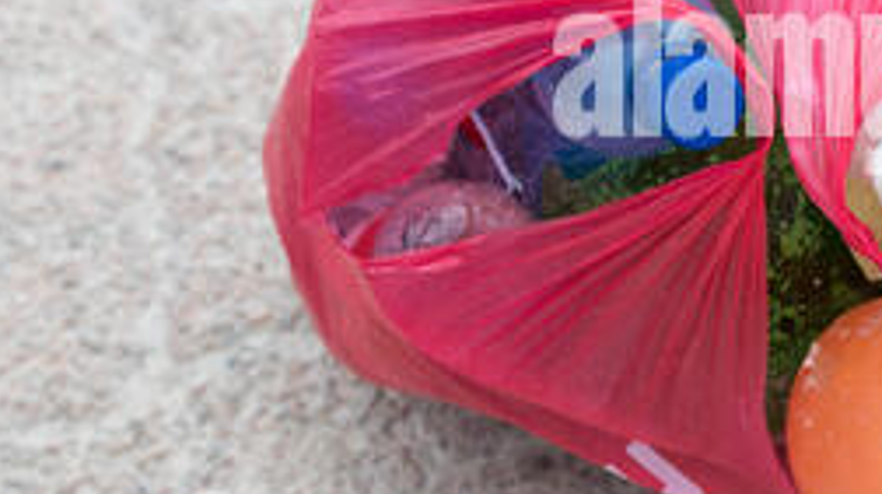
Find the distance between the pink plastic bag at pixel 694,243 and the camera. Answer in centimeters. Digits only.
66.4
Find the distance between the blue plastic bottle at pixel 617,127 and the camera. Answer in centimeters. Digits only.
67.0
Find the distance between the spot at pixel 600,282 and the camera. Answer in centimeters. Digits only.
67.7
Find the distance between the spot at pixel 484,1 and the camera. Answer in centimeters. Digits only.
67.2
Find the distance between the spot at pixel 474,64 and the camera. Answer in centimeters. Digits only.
66.9
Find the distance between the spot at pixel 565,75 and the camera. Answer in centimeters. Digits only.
68.4
